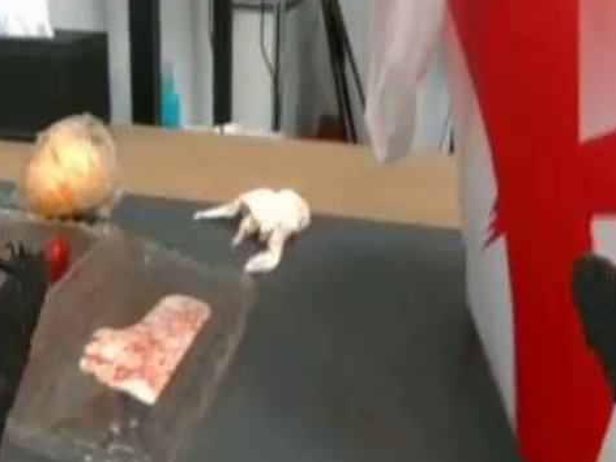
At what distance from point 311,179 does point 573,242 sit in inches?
19.43

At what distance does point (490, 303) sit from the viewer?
0.316m

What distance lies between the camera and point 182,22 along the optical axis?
1525 mm

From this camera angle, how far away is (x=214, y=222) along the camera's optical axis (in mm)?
601

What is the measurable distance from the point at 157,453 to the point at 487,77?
0.218 metres

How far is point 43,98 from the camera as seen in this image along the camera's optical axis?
30.43 inches

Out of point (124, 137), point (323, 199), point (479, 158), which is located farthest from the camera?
point (124, 137)

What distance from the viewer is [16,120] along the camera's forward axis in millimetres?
784

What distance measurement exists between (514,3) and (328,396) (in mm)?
211

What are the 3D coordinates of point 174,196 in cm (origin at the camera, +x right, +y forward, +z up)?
(-13.9, 65.1, 2.7)

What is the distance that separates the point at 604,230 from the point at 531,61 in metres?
0.055

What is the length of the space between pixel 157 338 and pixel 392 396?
0.153m

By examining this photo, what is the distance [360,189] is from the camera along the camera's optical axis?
70.9cm

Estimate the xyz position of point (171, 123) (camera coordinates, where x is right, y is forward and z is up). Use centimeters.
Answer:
(-25.5, 117.3, 15.0)

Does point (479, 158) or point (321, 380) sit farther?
point (321, 380)

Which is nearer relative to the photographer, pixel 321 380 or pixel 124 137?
pixel 321 380

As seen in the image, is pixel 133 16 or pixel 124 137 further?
pixel 133 16

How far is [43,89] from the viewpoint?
2.526 ft

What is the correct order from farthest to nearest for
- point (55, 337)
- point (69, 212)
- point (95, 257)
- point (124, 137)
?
point (124, 137) → point (69, 212) → point (95, 257) → point (55, 337)

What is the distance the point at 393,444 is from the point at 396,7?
0.595ft

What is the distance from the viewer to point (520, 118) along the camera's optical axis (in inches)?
10.33

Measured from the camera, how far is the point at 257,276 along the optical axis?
1.694 ft

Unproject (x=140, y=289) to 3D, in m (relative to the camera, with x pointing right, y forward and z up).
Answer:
(-0.122, 0.453, -0.032)
